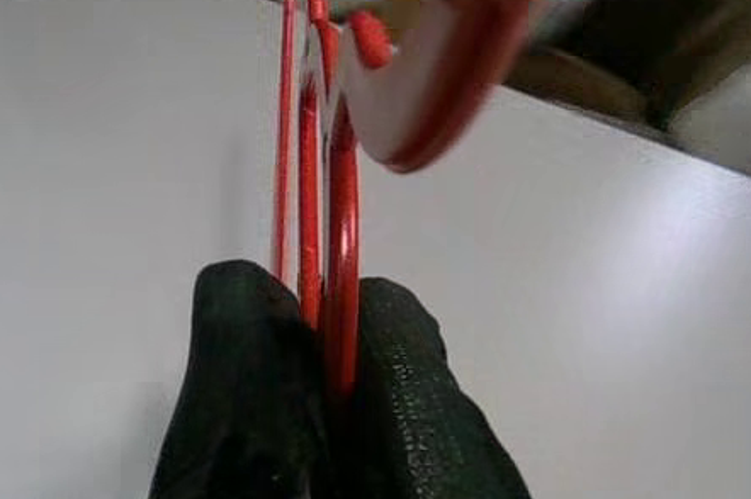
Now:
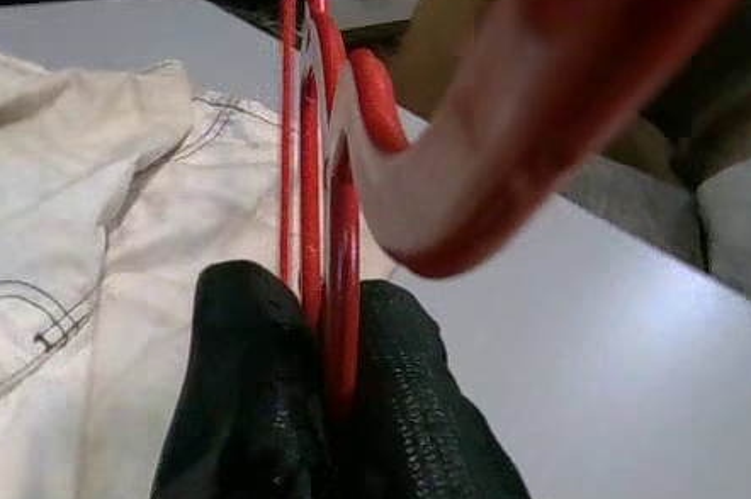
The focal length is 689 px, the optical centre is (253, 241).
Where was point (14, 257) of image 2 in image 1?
[117, 175]
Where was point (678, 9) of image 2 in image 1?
on the gripper
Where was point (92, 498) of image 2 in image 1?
hidden
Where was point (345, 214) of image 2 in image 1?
on the gripper
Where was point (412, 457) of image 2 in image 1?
on the gripper
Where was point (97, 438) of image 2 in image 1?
hidden
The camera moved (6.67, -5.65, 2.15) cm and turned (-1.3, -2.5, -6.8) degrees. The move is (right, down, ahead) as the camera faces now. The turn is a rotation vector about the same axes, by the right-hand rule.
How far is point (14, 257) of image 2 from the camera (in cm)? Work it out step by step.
In image 1: (117, 175)
Lens distortion: small
Corrected for the turn = (117, 175) rotated by (1.3, 2.5, 6.8) degrees = (157, 146)
Disparity in x = 157 - 14 = 143 px
Pixels from centre = 157 - 253 = -96 px
Depth = (focal length × move right - pixels from centre × move ahead) / disparity = (689 × 6.67 - (-96) × 2.15) / 143 = (4595.63 - (-206.4)) / 143 = 4802.03 / 143 = 33.6 cm
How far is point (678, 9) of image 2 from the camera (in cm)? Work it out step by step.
In image 1: it moves with the camera, so can't triangulate
Depth ≈ 5.4 cm
